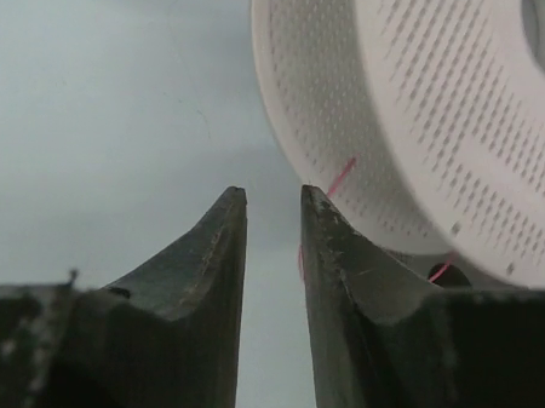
Ignoring sideways offset, the white spool is ahead of the fingertips along the tool axis by 4.5 centimetres.
To line up with the white spool, the gripper must shift right.
